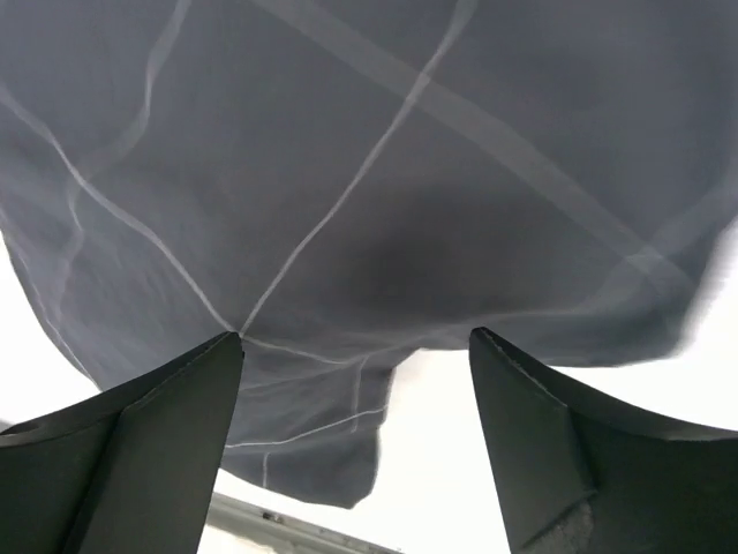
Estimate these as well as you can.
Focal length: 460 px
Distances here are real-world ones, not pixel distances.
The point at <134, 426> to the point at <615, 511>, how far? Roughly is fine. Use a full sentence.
The distance from the point at <134, 426> to the point at <615, 511> is 8 centimetres.

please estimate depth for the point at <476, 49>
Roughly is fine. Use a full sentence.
In this image, the depth of the point at <476, 49> is roughly 13 centimetres.

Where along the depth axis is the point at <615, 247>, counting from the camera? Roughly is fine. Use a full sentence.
The point at <615, 247> lies at roughly 15 centimetres from the camera.

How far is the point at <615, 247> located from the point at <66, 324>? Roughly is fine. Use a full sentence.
The point at <66, 324> lies at a distance from the point at <615, 247> of about 24 centimetres.

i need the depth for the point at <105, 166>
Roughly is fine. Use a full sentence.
The picture puts the point at <105, 166> at a depth of 18 centimetres.

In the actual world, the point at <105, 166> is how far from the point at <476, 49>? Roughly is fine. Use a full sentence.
Taking depth into account, the point at <105, 166> and the point at <476, 49> are 14 centimetres apart.

